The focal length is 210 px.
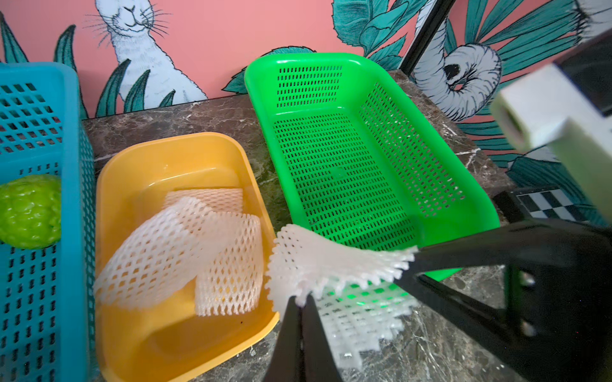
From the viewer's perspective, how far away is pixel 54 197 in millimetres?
218

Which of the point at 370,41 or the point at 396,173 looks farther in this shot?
the point at 370,41

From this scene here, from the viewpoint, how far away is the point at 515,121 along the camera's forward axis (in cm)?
11.3

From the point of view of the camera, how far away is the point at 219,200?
0.948ft

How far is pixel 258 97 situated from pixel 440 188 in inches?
11.72

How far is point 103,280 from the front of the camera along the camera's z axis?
179mm

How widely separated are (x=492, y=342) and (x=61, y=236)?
0.28 metres

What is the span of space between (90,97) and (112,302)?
341mm

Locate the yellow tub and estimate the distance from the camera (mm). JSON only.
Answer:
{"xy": [171, 151], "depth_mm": 290}

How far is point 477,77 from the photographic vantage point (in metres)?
0.52

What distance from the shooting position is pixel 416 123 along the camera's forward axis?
0.35 meters

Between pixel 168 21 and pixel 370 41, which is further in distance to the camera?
pixel 370 41

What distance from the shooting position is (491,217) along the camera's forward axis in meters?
0.27

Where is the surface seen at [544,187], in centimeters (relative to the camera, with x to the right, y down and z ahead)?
(48.3, 0.3, 42.3)

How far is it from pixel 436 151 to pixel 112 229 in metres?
0.43

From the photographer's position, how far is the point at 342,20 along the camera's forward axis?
464 mm

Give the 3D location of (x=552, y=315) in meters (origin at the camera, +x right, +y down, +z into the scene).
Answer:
(0.111, 0.053, 0.094)

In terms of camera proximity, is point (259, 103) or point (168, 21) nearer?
point (259, 103)
